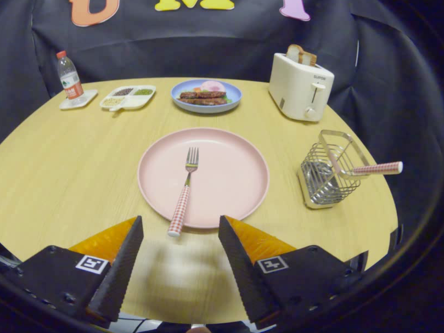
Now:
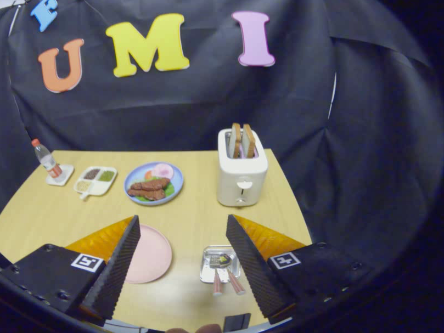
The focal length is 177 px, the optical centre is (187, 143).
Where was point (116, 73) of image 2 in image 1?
[158, 8]
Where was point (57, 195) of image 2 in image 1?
[74, 117]
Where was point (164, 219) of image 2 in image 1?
[230, 127]
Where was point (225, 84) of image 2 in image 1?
[267, 27]
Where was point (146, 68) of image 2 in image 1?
[190, 5]
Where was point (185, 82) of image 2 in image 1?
[229, 20]
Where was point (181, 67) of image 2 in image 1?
[226, 8]
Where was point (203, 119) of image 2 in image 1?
[244, 55]
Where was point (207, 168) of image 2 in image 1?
[259, 93]
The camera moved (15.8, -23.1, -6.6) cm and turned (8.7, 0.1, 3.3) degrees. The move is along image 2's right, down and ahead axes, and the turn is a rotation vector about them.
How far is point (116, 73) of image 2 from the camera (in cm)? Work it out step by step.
In image 1: (158, 8)
Lens distortion: too large to triangulate
Estimated depth ≈ 69.3 cm
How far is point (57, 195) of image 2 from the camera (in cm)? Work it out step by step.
In image 1: (74, 117)
Lens distortion: too large to triangulate
Estimated depth ≈ 51.7 cm
